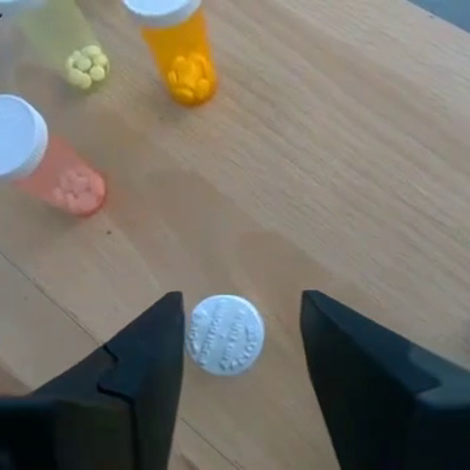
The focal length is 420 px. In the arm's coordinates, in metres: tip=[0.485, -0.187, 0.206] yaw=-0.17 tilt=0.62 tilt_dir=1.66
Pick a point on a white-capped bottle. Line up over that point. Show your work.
White-capped bottle: at (225, 334)
Where the gripper would land: (250, 307)
Error right in the image: about -0.006 m
Error up in the image: about -0.007 m
Image right, in the arm's axes = (cos(yaw), sin(yaw)) = (cos(-0.17), sin(-0.17)) = (0.986, -0.169)
Image up, in the arm's axes = (-sin(yaw), cos(yaw)) = (0.169, 0.986)
Move = error right * image right + error up * image up = -0.006 * (0.986, -0.169) + (-0.007) * (0.169, 0.986) = (-0.007, -0.006) m
New position = tip + move = (0.485, -0.187) + (-0.007, -0.006) = (0.478, -0.193) m
Distance to move = sqrt((-0.007)^2 + (-0.006)^2) = 0.009 m
Lined up before moving (within 0.02 m)? 0.009 < 0.02, so yes
